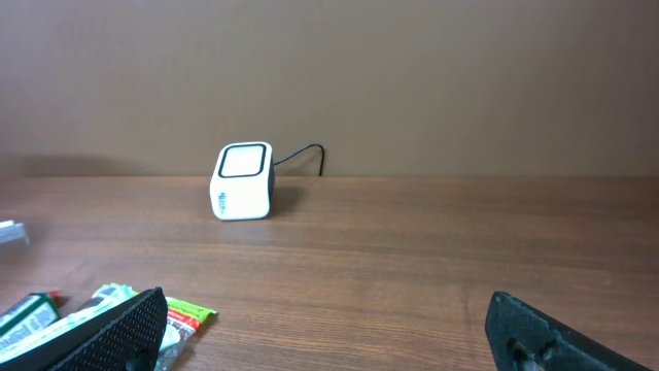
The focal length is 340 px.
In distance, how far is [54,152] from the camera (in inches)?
29.12

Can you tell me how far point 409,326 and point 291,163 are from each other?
406 millimetres

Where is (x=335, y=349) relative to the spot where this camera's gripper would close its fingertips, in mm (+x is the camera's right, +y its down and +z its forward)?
(8, 112, 200)

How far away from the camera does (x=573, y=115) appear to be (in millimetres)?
525

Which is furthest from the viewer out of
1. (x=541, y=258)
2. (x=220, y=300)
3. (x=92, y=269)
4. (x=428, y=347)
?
(x=92, y=269)

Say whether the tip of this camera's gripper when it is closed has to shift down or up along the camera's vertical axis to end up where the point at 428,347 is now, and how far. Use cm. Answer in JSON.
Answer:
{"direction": "down", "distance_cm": 10.8}

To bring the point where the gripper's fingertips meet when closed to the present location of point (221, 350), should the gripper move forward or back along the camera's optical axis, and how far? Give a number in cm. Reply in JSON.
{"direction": "forward", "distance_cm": 20.7}

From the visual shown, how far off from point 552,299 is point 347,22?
456 millimetres

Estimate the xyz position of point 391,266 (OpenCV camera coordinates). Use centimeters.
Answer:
(7.7, 9.7, 39.3)

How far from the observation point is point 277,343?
30.6 centimetres

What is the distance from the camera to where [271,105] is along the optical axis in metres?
0.605

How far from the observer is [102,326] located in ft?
0.229

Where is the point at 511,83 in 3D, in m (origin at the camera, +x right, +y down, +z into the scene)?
(0.290, -0.157, 0.520)

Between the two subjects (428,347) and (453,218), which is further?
(453,218)

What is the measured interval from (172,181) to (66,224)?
18.7 centimetres

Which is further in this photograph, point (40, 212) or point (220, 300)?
point (40, 212)

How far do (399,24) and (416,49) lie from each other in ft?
0.156

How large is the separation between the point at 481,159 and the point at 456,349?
384 millimetres

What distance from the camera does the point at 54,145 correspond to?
73.2 centimetres

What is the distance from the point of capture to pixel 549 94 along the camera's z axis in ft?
1.697

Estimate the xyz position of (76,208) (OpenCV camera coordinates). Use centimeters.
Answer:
(-45.1, 4.4, 59.7)

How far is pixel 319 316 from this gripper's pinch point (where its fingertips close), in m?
0.255

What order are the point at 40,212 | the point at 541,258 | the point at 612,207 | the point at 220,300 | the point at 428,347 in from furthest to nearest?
1. the point at 40,212
2. the point at 612,207
3. the point at 541,258
4. the point at 220,300
5. the point at 428,347

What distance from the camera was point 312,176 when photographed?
649 mm

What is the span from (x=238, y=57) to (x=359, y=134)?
9.85 inches

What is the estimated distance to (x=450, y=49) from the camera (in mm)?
513

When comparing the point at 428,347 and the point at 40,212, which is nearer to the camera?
the point at 428,347
